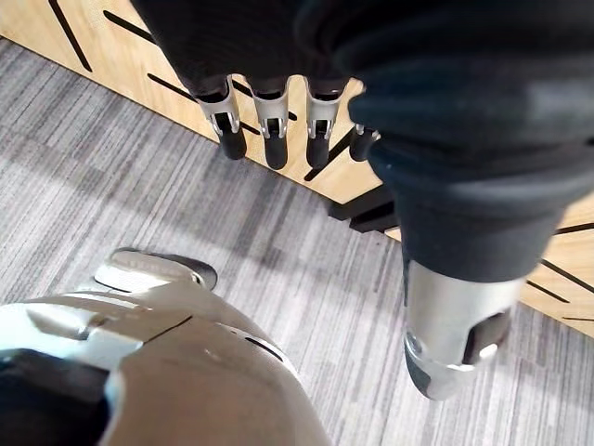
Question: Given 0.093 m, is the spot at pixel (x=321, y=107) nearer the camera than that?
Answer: no

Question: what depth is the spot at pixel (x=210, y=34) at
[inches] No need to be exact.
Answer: 3

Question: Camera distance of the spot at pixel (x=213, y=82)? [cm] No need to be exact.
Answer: 10

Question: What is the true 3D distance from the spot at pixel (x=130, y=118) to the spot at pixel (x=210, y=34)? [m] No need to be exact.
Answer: 0.62

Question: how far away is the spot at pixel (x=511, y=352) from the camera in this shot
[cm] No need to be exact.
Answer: 75

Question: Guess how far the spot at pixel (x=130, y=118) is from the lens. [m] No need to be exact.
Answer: 0.57

